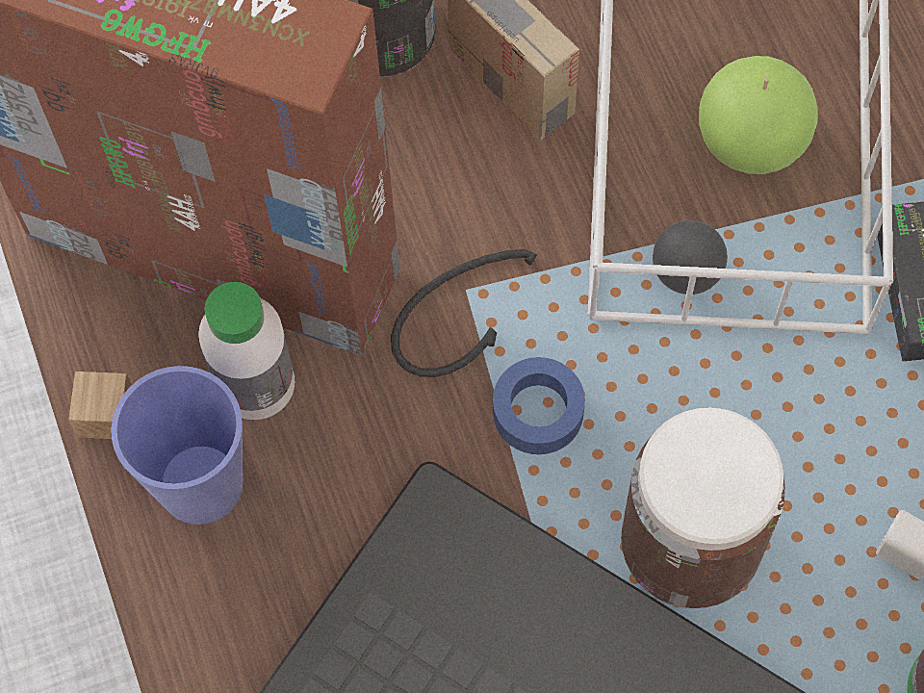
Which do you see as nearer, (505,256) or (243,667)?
(243,667)

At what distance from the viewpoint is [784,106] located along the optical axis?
1.170 meters

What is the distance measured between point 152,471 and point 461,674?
0.204 m

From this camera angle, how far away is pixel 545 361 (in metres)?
1.158

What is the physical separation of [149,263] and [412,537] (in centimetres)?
22.1

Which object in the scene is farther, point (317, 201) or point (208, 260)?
point (208, 260)

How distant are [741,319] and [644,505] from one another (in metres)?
0.189

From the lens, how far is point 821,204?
121.4 cm

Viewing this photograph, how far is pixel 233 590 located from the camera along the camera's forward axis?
3.710 ft

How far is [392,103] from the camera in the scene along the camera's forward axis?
124.5 cm

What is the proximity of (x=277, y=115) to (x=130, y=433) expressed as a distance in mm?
237

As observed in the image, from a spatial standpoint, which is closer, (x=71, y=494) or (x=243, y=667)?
(x=243, y=667)

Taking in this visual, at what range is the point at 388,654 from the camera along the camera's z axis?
1103mm

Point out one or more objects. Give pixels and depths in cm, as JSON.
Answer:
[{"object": "box", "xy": [207, 148], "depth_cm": 99.9}]

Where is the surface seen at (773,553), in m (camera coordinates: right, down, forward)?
(0.172, 0.115, 1.133)

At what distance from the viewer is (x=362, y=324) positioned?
1.154 m

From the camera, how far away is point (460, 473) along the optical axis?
115.5cm

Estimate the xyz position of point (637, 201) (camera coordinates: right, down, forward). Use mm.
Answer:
(104, -86, 1217)
